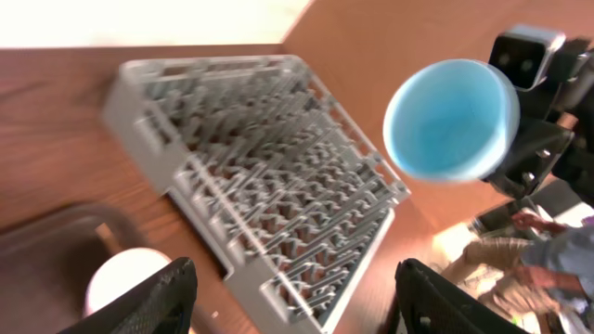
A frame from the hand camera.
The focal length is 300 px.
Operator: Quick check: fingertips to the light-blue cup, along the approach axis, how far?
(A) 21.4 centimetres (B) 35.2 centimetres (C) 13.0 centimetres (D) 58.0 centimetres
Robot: C
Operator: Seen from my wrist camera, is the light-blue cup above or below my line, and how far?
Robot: Up by 1.4 centimetres.
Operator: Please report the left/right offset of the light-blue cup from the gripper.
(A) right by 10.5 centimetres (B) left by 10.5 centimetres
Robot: A
